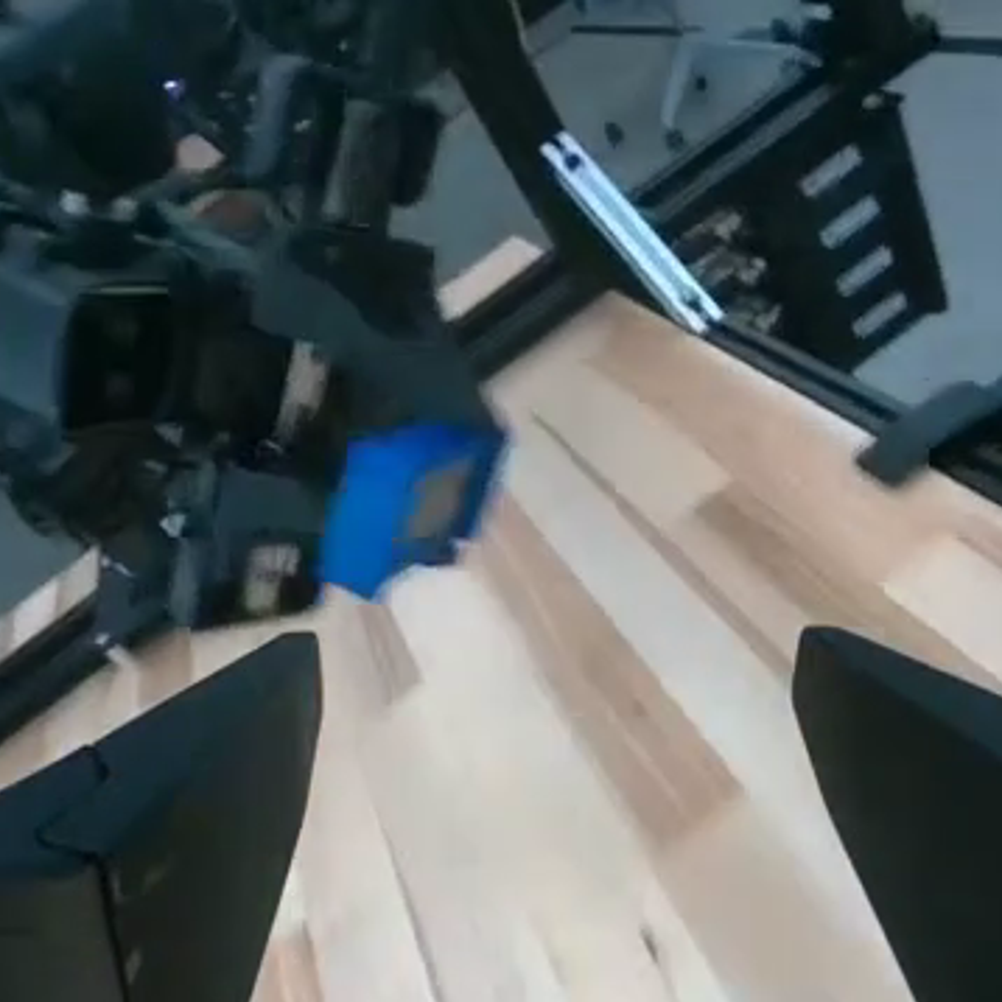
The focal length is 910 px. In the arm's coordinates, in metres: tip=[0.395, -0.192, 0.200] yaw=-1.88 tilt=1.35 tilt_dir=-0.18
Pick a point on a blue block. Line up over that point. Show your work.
Blue block: pixel (404, 505)
Spot straight below the gripper: below the picture
Gap right in the picture ≈ -0.043 m
Gap up in the picture ≈ 0.088 m
Picture right, in the arm's axes = (cos(yaw), sin(yaw)) = (cos(-1.88), sin(-1.88)) = (-0.304, -0.953)
Picture up, in the arm's axes = (-sin(yaw), cos(yaw)) = (0.953, -0.304)
Move = gap right * picture right + gap up * picture up = -0.043 * (-0.304, -0.953) + 0.088 * (0.953, -0.304) = (0.097, 0.014) m
Goal = tip + move = (0.395, -0.192) + (0.097, 0.014) = (0.492, -0.178) m
Distance to move = sqrt(0.097^2 + 0.014^2) = 0.098 m
Lined up already (within 0.02 m)? 0.098 >= 0.02, so no
